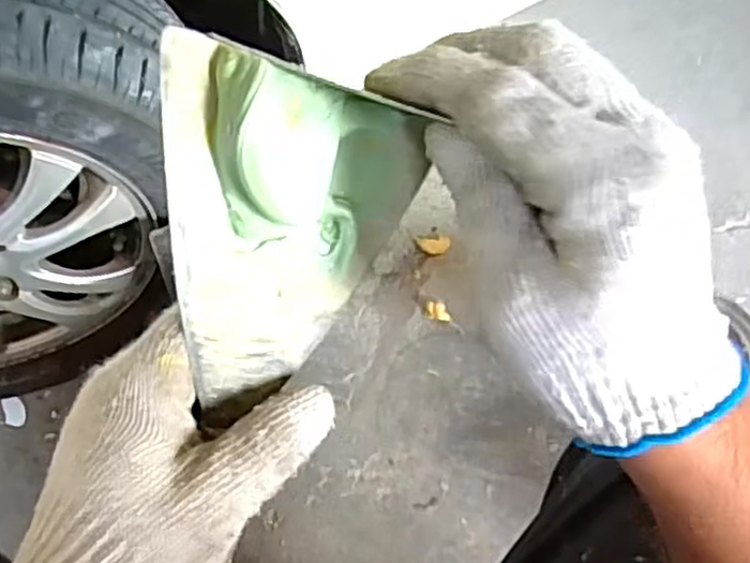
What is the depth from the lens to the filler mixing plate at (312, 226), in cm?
26.2
